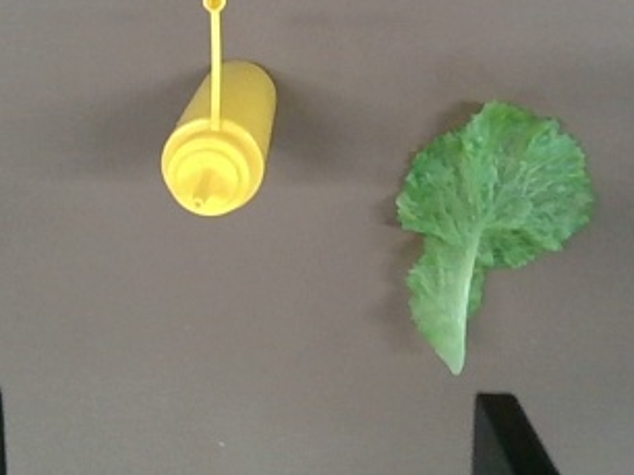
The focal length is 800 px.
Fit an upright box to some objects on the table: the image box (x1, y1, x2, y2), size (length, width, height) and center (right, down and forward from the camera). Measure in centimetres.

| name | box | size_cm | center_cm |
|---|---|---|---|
| green lettuce leaf | [396, 102, 595, 373] | [15.1, 10.4, 4.0] | [10.3, -1.1, 51.3] |

